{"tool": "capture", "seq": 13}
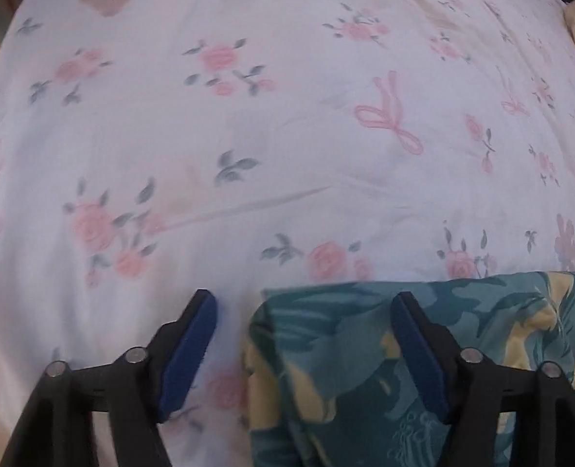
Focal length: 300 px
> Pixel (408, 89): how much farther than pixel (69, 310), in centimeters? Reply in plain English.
The depth of pixel (408, 89) exceeds that of pixel (69, 310) by 6.9 centimetres.
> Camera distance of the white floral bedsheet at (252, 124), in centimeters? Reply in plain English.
The camera is separated from the white floral bedsheet at (252, 124) by 14.3 centimetres.
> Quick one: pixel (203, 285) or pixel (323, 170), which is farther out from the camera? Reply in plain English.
Of pixel (323, 170) and pixel (203, 285), the more distant from the viewpoint is pixel (323, 170).
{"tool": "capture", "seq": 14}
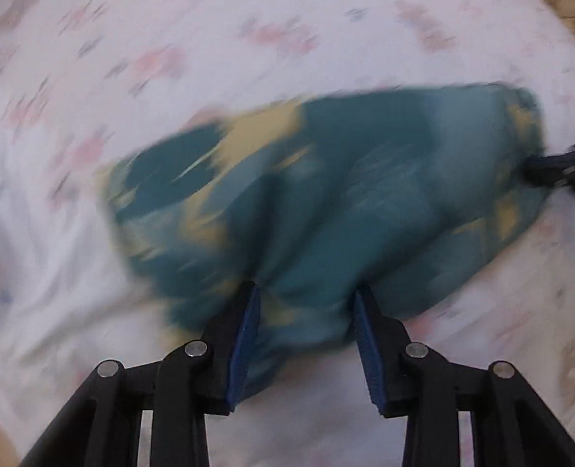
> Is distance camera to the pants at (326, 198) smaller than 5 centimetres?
no
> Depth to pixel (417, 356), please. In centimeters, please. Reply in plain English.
Pixel (417, 356) appears at a camera distance of 7.2 centimetres.
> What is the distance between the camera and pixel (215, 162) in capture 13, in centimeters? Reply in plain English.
The distance between the lens and pixel (215, 162) in capture 13 is 13.5 centimetres.
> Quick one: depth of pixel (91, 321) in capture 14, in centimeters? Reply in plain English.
From where the picture was taken, pixel (91, 321) in capture 14 is about 11.6 centimetres away.
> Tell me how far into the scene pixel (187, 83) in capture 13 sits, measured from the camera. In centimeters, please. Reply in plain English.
From where the picture was taken, pixel (187, 83) in capture 13 is about 13.9 centimetres away.
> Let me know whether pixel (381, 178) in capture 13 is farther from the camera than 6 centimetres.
yes
